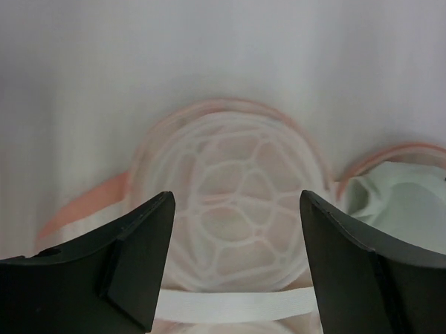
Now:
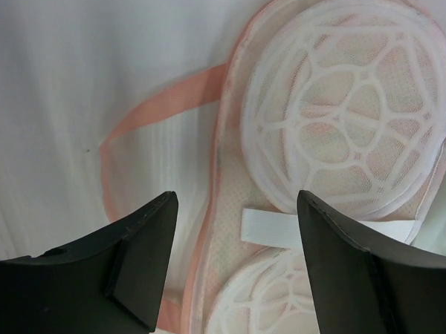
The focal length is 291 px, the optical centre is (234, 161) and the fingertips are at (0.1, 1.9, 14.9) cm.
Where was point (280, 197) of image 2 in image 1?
[186, 278]
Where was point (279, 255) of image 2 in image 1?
[190, 330]
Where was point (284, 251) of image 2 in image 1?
[194, 326]
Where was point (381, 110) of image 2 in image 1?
[271, 192]
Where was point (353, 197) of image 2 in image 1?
[259, 269]
